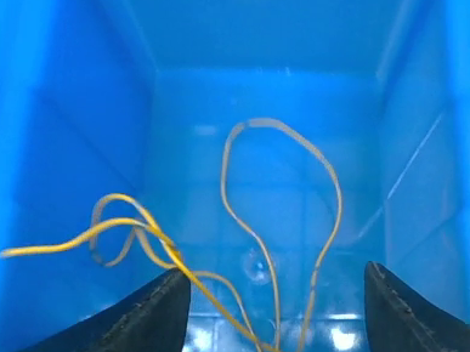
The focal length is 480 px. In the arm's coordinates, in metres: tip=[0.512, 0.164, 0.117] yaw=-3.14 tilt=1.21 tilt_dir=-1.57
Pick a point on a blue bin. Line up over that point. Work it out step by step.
Blue bin: at (86, 60)
Spot straight below the gripper: (281, 316)
Gap right in the picture ≈ -0.071 m
Gap up in the picture ≈ 0.084 m
Picture right, in the arm's axes = (cos(yaw), sin(yaw)) = (cos(-3.14), sin(-3.14)) = (-1.000, -0.002)
Picture up, in the arm's axes = (-sin(yaw), cos(yaw)) = (0.002, -1.000)
Move = gap right × picture right + gap up × picture up = -0.071 × (-1.000, -0.002) + 0.084 × (0.002, -1.000) = (0.071, -0.084) m
Goal = tip + move = (0.512, 0.164) + (0.071, -0.084) = (0.583, 0.080) m
Distance to move = √(0.071² + (-0.084)²) = 0.110 m
Lined up before moving (within 0.02 m)? 0.110 ≥ 0.02, so no
